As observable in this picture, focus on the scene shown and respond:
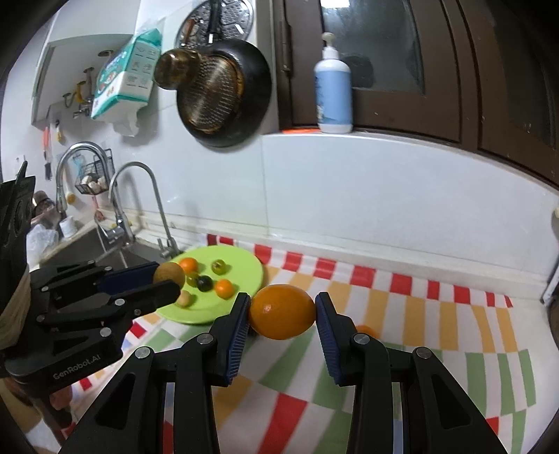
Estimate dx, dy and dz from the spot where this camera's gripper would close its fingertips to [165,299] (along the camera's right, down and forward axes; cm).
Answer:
(-8.7, 0.6, 0.7)

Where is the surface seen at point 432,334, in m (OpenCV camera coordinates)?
(0.229, 0.143, 0.247)

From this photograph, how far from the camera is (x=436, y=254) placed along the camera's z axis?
325mm

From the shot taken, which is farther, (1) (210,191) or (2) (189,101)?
(1) (210,191)

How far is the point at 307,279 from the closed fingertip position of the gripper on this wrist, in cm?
26.9

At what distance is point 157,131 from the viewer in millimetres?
443

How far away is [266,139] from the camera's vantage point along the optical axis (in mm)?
357

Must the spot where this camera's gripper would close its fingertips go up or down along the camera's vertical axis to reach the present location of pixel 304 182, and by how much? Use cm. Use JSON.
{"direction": "up", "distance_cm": 13.9}

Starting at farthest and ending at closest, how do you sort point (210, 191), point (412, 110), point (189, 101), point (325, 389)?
point (210, 191) → point (189, 101) → point (412, 110) → point (325, 389)

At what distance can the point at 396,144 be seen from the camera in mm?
275

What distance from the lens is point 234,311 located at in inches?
3.94

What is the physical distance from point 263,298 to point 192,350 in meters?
0.05

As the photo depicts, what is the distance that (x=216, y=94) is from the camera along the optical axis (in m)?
0.30

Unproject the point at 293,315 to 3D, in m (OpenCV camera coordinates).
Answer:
(0.005, 0.038, 0.104)

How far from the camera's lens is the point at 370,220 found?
0.35 metres

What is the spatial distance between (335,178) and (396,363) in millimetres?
323

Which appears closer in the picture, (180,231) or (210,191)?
(210,191)

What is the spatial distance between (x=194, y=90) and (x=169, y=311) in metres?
0.40

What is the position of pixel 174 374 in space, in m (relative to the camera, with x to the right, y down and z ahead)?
(-0.040, 0.049, 0.061)

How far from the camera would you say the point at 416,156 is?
270 millimetres

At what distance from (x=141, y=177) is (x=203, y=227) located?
30.3cm

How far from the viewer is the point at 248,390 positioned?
209 millimetres

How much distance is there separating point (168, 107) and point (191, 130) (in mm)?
139

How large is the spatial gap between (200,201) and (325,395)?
47.8 cm

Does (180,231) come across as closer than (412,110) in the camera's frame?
No

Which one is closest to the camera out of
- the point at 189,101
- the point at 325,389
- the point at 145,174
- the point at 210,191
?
the point at 325,389

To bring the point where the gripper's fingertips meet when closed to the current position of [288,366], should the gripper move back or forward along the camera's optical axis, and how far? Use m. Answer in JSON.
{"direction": "forward", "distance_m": 0.110}
